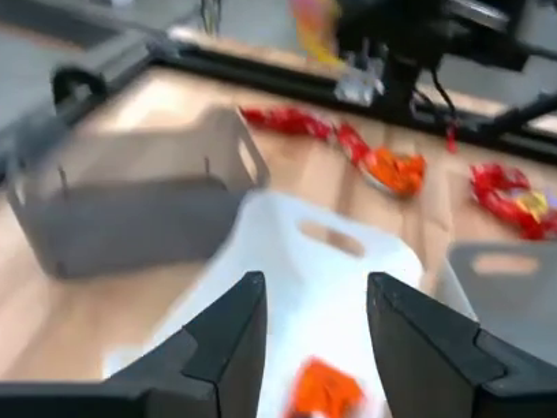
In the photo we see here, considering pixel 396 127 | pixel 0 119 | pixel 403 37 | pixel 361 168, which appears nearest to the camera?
pixel 403 37

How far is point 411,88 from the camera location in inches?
24.64

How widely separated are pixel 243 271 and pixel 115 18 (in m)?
3.33

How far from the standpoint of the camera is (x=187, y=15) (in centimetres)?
341.1

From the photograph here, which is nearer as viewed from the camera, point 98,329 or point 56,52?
point 98,329

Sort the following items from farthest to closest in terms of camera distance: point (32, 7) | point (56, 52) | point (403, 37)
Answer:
1. point (32, 7)
2. point (56, 52)
3. point (403, 37)

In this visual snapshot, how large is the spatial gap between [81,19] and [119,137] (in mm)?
3137

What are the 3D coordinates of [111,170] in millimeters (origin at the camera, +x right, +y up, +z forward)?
(-169, 39, 447)

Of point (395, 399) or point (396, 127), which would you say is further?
point (396, 127)

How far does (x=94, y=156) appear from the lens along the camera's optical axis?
1.422ft

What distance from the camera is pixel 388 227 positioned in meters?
0.47

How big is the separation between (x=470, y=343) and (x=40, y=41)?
3197mm

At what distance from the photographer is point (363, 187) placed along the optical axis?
1.686ft

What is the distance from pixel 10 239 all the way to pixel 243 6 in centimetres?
374.0

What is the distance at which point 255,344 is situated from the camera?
8.3cm

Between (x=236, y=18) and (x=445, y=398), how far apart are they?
3.72 metres

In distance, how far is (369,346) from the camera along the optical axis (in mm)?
343

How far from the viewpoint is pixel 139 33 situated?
3.03m

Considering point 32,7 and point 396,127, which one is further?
point 32,7

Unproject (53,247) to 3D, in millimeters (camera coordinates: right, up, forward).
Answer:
(-168, -29, 328)

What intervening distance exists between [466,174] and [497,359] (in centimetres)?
55.5

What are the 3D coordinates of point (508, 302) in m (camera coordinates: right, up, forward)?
(0.200, -0.081, 0.381)

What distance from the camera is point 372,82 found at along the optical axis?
2.259 ft
